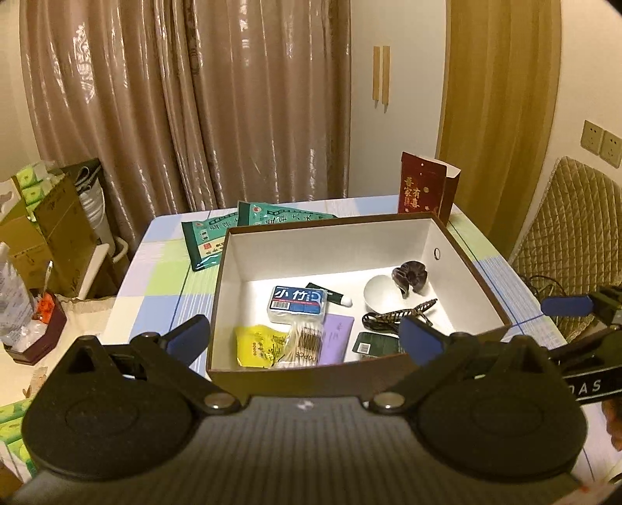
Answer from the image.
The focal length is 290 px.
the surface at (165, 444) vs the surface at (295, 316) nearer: the surface at (165, 444)
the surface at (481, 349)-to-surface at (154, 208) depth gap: 138.1cm
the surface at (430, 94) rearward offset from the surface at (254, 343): 27.9cm
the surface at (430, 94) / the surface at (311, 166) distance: 93.4cm
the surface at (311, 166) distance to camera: 153.4cm
